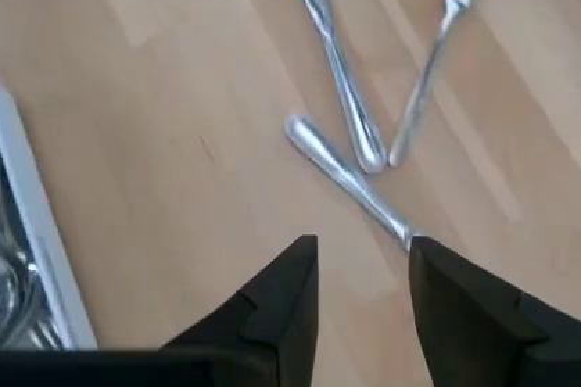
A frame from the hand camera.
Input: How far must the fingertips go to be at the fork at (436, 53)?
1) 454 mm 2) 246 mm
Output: 2) 246 mm
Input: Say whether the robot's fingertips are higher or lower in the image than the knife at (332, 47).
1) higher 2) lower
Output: 2) lower
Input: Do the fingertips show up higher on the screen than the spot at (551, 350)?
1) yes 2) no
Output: 1) yes
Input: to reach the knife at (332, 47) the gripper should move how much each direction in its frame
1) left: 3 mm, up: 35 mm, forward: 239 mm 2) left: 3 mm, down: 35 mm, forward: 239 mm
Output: 1) left: 3 mm, up: 35 mm, forward: 239 mm
